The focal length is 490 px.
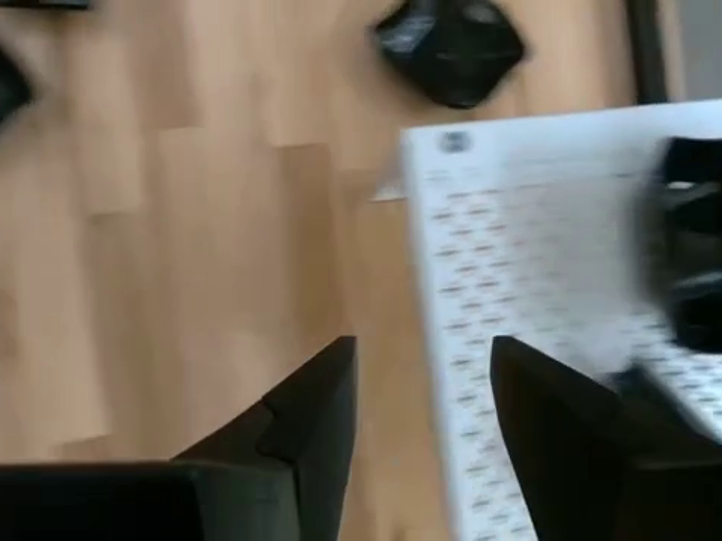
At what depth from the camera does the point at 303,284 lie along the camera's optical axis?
13.35 inches

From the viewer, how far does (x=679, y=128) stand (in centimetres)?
21.7

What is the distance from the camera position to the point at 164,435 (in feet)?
1.080

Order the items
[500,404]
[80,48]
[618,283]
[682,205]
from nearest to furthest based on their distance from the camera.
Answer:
[500,404] → [682,205] → [618,283] → [80,48]

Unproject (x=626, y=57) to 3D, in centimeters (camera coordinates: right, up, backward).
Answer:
(20.6, 16.5, -36.5)

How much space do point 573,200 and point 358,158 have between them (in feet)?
0.554

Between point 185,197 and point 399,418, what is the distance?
21.1 centimetres

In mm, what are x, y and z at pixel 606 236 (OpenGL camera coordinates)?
(111, 15, -214)

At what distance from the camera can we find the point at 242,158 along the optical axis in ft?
1.094

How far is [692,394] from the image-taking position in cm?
22.0

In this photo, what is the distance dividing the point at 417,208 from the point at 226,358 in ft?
0.630

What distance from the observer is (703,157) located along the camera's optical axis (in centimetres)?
18.9

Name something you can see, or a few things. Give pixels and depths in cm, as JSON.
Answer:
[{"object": "rack", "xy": [542, 227], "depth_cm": 21.0}]

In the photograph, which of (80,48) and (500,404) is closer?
(500,404)

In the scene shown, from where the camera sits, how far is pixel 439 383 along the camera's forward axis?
0.206 meters

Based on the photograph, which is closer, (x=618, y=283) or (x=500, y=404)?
(x=500, y=404)

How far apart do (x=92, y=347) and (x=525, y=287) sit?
274 millimetres

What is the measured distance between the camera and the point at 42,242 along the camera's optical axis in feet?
1.047
